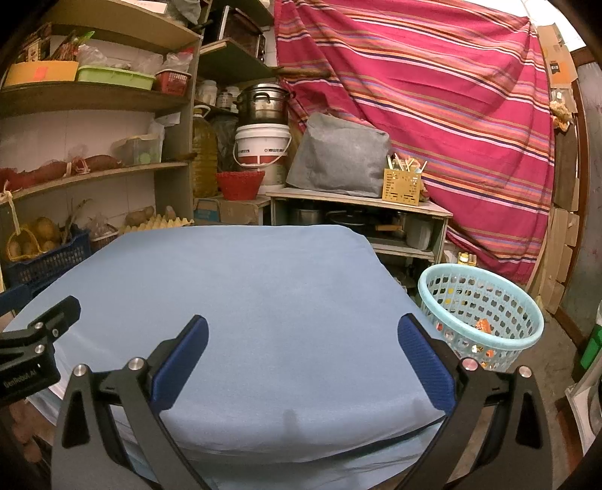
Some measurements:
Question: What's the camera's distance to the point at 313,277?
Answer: 38.9 cm

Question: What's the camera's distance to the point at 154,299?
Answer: 29.6 cm

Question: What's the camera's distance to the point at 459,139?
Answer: 94.2 cm

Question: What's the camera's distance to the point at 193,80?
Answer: 74.0 cm

